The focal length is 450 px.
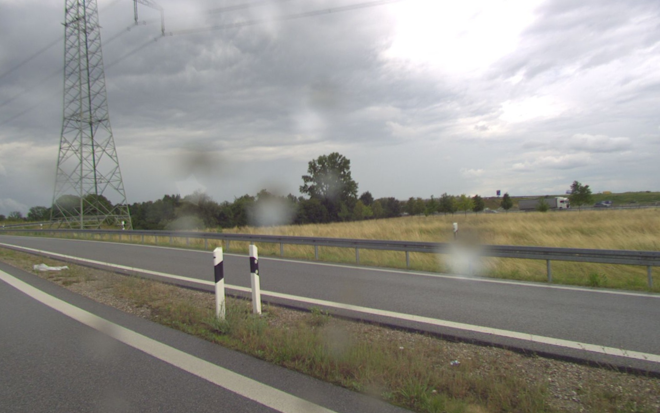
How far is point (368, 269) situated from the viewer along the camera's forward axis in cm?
1319

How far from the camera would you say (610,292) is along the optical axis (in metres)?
9.32

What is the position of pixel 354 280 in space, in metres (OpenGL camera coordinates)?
(0.56, -1.67, -10.46)

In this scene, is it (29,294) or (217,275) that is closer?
(29,294)

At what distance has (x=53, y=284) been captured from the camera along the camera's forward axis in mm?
10094

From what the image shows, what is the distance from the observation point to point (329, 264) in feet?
48.2

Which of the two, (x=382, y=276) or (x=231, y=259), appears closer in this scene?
(x=382, y=276)

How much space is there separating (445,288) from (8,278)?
10746 mm

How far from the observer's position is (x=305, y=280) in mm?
10554

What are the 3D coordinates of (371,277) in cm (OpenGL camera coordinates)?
(103, -173, -1132)

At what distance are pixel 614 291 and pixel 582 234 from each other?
21502 mm

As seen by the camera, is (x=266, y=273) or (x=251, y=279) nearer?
(x=251, y=279)

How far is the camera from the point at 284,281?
10.4 metres

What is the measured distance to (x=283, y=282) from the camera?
10.3 metres

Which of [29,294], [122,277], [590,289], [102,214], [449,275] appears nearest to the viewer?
[29,294]

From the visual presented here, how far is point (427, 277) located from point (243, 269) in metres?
5.28

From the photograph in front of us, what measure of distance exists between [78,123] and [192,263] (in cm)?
7540

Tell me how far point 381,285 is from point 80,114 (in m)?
82.1

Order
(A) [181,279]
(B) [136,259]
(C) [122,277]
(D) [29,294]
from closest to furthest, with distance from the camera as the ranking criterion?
(D) [29,294], (A) [181,279], (C) [122,277], (B) [136,259]

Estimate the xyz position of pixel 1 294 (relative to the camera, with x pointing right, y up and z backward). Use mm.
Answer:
(-6706, -1742, -8895)

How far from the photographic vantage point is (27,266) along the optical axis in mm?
14361

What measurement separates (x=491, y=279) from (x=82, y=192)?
78.5 meters

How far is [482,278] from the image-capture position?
37.5ft
